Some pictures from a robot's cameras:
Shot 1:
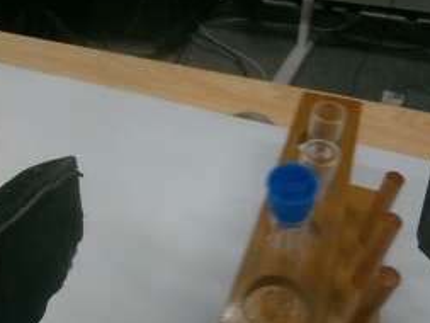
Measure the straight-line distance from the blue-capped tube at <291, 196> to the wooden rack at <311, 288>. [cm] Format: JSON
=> {"estimate_cm": 4.1}
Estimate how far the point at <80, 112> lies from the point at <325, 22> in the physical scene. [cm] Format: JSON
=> {"estimate_cm": 177.3}
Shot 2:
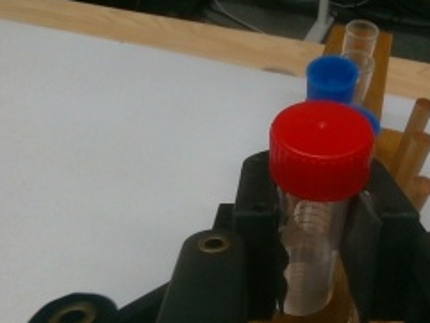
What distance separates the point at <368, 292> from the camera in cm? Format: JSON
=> {"estimate_cm": 7.5}
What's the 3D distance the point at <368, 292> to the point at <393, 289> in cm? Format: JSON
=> {"estimate_cm": 0.5}
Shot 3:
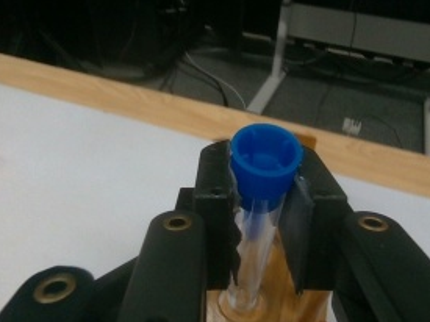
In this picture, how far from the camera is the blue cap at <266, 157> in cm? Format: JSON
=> {"estimate_cm": 9.2}
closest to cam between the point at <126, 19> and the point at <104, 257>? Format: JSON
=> {"estimate": "point at <104, 257>"}
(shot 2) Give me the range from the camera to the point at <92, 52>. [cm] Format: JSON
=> {"estimate_cm": 38.4}
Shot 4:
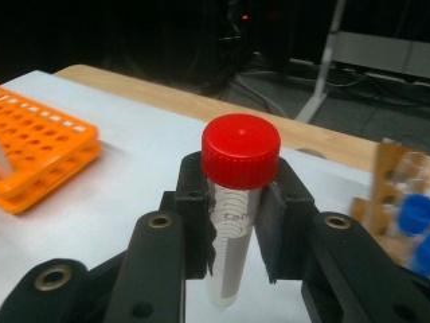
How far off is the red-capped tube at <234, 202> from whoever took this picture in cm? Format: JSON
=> {"estimate_cm": 8.5}
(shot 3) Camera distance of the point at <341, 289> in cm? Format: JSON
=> {"estimate_cm": 7.4}
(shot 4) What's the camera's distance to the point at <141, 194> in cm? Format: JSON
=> {"estimate_cm": 32.0}
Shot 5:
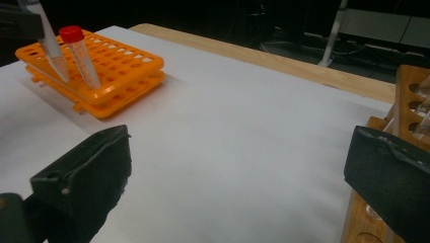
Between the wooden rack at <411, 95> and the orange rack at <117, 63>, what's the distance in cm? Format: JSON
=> {"estimate_cm": 34.5}
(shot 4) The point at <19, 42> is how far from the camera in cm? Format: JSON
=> {"estimate_cm": 113.2}
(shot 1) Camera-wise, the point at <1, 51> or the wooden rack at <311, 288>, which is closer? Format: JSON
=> {"estimate": "wooden rack at <311, 288>"}
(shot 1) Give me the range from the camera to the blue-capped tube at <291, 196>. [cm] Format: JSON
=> {"estimate_cm": 11.9}
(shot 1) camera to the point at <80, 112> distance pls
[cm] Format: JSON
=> {"estimate_cm": 36.0}
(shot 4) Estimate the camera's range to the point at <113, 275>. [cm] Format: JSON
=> {"estimate_cm": 6.4}
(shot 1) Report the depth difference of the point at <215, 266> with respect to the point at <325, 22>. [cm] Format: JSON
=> {"estimate_cm": -161.7}
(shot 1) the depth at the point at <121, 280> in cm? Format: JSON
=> {"estimate_cm": 23.3}
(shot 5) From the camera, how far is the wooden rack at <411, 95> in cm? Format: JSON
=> {"estimate_cm": 18.2}
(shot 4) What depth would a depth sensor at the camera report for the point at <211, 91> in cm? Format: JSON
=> {"estimate_cm": 174.0}
